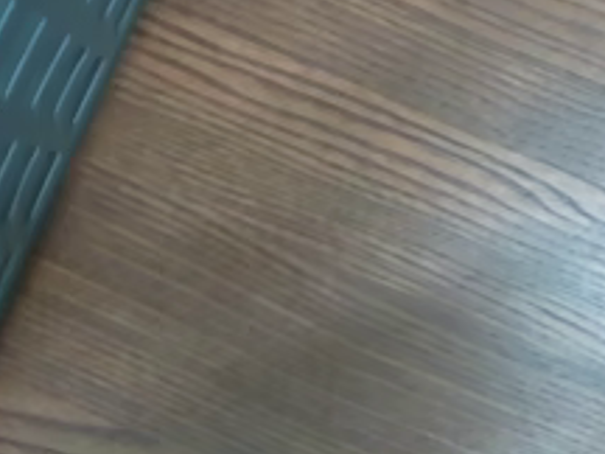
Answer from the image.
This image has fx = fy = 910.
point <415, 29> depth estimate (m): 0.373
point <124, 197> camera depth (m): 0.389
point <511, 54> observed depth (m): 0.366
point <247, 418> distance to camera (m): 0.378
